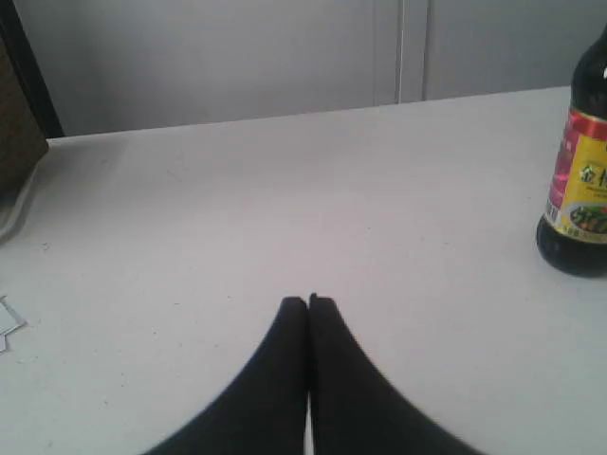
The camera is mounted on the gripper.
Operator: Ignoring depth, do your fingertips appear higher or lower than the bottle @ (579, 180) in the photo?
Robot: lower
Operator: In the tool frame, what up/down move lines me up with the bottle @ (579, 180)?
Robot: down: 2.8 centimetres
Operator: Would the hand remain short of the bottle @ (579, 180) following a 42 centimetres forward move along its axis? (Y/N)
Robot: N
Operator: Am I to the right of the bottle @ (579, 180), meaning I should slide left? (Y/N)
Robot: N
